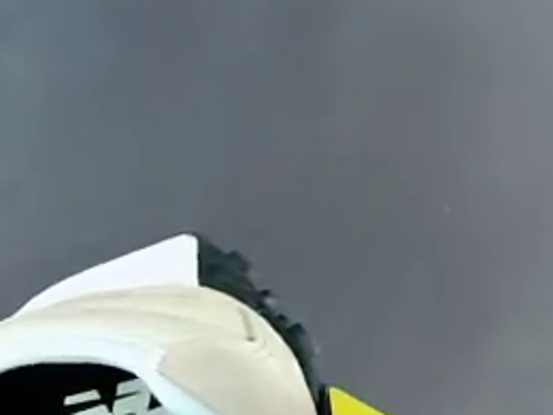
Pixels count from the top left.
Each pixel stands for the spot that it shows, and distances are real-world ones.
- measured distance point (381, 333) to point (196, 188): 18 cm.
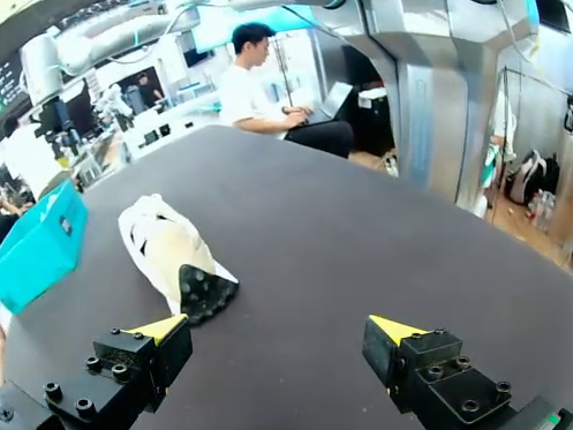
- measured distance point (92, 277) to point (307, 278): 42 cm.
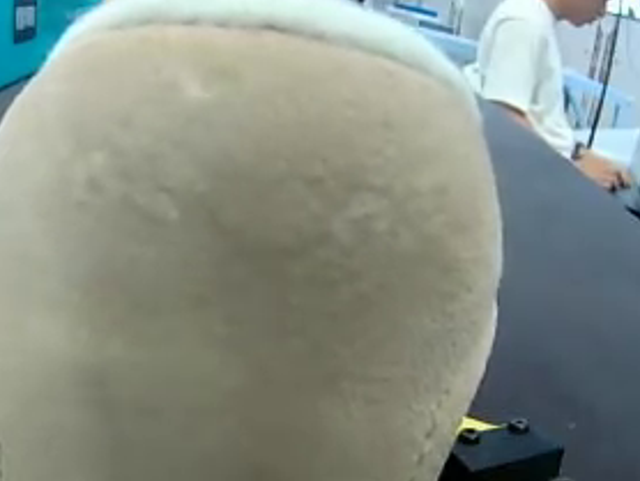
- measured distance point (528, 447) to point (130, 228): 7 cm.
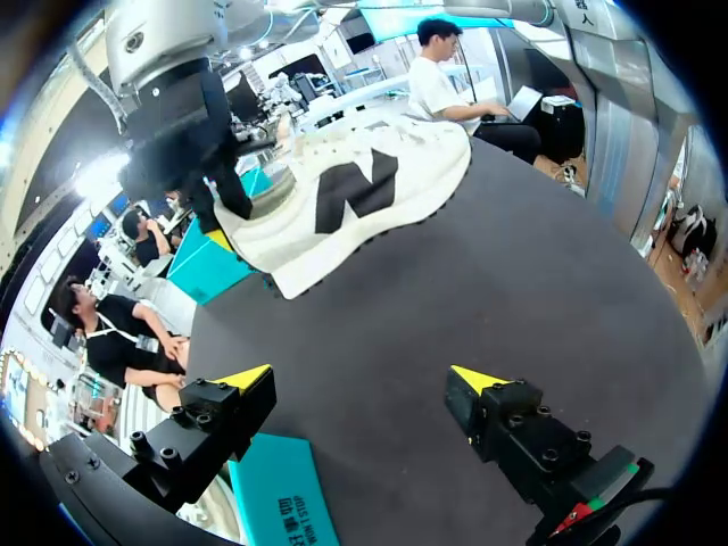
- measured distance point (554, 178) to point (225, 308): 223 cm.
